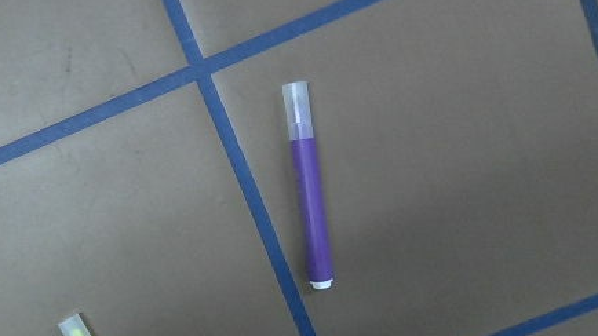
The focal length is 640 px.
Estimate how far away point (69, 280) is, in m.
0.429
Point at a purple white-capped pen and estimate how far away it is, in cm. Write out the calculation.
Position in the image: (320, 266)
Edges: (295, 83), (322, 288)
Span in pixels = √((322 - 295)² + (288 - 83)²) = 207 px
Actual span ≈ 13.3 cm
Distance = focal length × actual span / span in pixels = 640 × 13.3 / 207 = 41.1 cm
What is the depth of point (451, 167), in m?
0.417
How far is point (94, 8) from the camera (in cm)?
40.2
